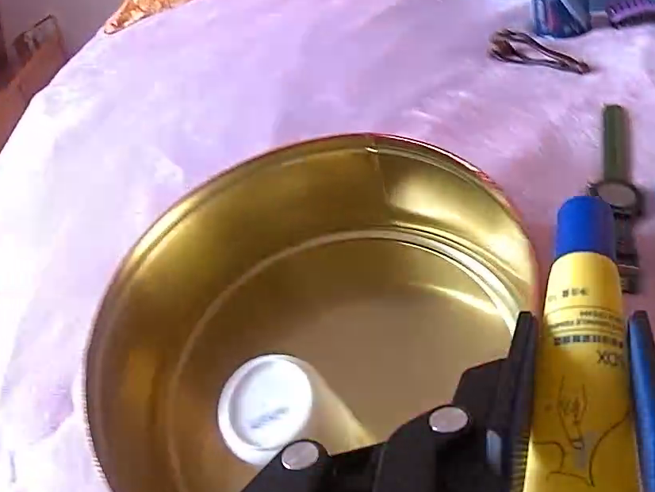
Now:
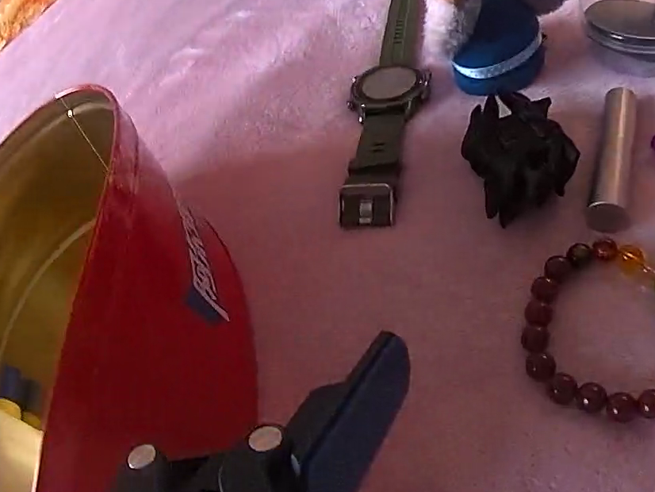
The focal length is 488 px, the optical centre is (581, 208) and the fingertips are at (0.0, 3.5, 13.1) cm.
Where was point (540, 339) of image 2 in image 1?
out of view
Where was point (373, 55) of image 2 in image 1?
[597, 167]
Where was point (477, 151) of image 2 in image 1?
out of view
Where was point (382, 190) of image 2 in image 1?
[634, 271]
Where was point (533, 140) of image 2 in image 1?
out of view
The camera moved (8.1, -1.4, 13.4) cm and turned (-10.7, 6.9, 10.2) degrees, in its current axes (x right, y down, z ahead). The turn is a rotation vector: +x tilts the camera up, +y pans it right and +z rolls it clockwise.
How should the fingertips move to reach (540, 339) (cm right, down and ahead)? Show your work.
Match in image 1: out of view, so can't triangulate
Depth by eye ≈ 15.8 cm
Right of the camera ≈ -1.4 cm
Down from the camera ≈ 4.4 cm
Offset = (right, down, depth) - fingertips = (-1.4, 4.4, 15.8) - (0.0, 3.5, 13.1) = (-1.4, 0.9, 2.7) cm
Between the fingers? no
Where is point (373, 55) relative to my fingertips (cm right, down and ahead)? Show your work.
Match in image 1: (597, 167)
Lens distortion: too large to triangulate
Depth by eye ≈ 27.3 cm
Right of the camera ≈ -12.9 cm
Down from the camera ≈ -9.5 cm
Offset = (right, down, depth) - fingertips = (-12.9, -9.5, 27.3) - (0.0, 3.5, 13.1) = (-12.9, -13.0, 14.2) cm
Between the fingers? no
